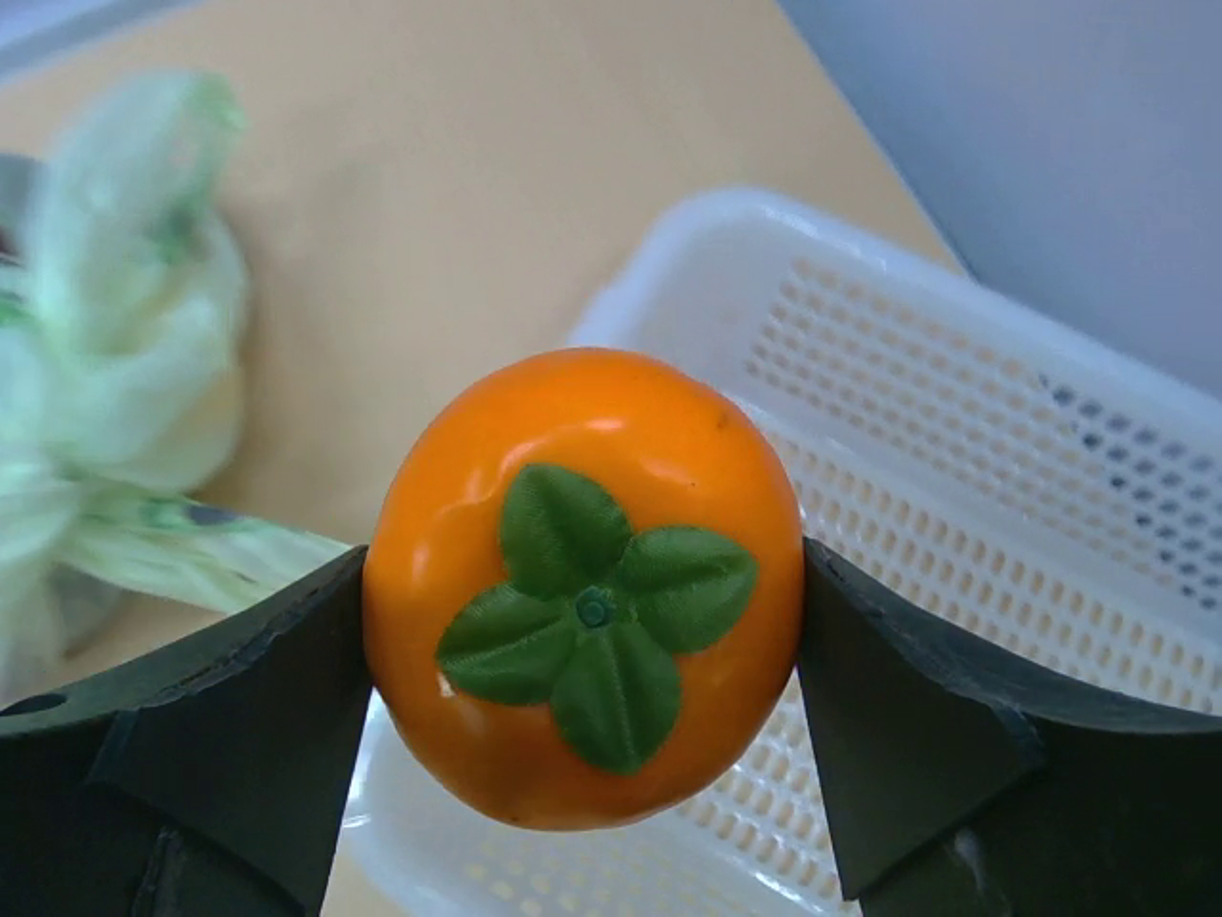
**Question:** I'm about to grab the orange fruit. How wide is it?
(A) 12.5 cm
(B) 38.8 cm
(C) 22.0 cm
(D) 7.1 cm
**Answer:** D

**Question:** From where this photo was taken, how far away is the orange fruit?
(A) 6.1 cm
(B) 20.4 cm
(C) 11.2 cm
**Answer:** C

